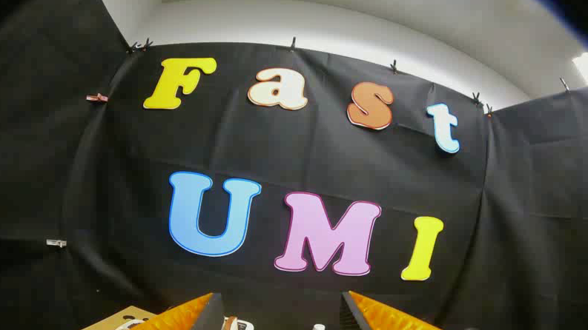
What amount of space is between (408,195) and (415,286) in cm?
44.7

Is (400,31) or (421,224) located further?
(400,31)

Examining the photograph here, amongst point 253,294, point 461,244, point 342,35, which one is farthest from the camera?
point 342,35

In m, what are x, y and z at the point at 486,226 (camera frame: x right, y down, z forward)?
(0.921, 0.285, 0.850)

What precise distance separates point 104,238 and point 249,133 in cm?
78.4

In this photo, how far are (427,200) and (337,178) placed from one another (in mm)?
409

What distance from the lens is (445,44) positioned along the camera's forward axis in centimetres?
123.9

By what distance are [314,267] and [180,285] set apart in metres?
0.511

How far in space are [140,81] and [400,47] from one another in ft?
4.503

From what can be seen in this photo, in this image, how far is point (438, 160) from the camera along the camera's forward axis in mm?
951

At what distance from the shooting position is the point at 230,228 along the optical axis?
799 mm

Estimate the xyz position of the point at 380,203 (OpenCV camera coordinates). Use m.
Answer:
(0.330, 0.162, 0.876)

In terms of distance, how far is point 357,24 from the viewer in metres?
1.180

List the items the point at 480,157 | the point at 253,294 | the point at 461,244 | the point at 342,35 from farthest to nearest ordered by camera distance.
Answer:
the point at 342,35 > the point at 480,157 > the point at 461,244 > the point at 253,294

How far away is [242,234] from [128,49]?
49.00 inches

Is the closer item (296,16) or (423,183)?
(423,183)

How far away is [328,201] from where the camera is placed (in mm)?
860

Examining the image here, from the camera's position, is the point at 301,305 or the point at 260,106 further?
the point at 260,106

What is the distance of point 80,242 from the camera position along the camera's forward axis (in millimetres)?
672

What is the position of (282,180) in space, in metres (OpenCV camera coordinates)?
(-0.042, 0.064, 0.865)

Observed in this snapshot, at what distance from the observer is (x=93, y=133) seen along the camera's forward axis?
2.638 ft

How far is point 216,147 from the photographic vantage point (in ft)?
2.852

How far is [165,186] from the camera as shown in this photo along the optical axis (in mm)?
811
